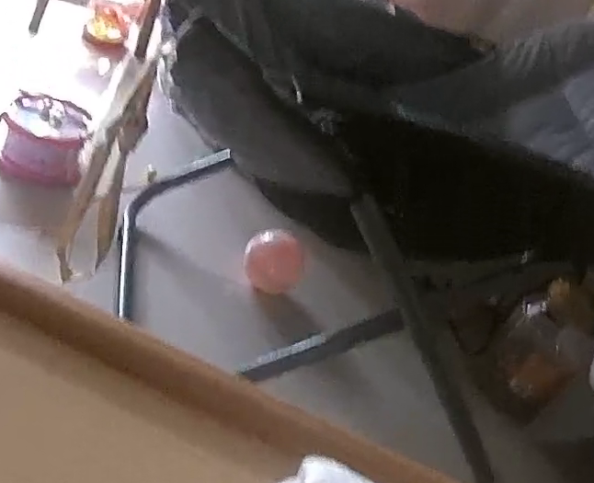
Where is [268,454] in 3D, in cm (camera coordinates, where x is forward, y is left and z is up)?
(23.2, 1.0, -7.4)

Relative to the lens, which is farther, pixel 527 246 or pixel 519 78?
pixel 519 78

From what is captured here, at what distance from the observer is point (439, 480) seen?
249 mm

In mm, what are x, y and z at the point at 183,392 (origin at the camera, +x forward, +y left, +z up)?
(233, 40, -52)

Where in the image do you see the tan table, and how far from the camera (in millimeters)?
(31, 465), 187 millimeters

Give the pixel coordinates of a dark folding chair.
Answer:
(491, 133)

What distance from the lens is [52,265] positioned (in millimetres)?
948

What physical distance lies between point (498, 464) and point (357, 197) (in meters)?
0.653

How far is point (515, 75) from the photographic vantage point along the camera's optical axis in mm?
1011

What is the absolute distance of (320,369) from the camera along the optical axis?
1.019 meters

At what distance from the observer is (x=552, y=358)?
1.124 m

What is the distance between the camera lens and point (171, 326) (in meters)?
0.945

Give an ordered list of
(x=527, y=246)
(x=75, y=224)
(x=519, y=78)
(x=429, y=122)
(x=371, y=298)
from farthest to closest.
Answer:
(x=371, y=298) > (x=519, y=78) > (x=75, y=224) > (x=527, y=246) > (x=429, y=122)

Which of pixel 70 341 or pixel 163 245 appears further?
pixel 163 245

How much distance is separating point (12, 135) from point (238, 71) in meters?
0.684

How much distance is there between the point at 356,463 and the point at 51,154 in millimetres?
965

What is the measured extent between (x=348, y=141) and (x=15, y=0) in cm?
148.9

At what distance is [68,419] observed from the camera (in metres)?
0.207

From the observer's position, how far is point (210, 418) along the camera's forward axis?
0.233 metres
